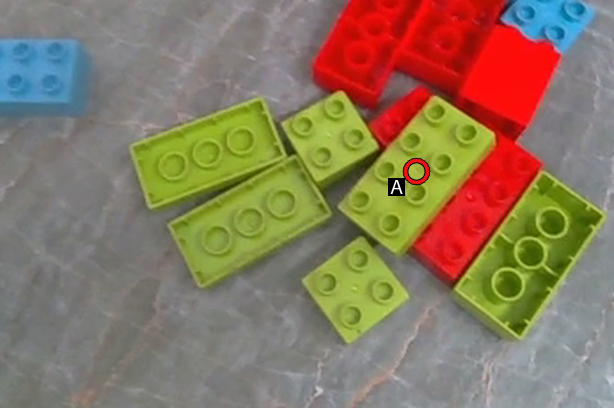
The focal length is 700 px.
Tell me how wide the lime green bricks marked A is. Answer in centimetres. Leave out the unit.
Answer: 3.3
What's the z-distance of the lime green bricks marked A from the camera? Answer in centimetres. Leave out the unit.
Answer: 28.4
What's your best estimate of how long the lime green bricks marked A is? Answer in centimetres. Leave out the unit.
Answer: 6.4
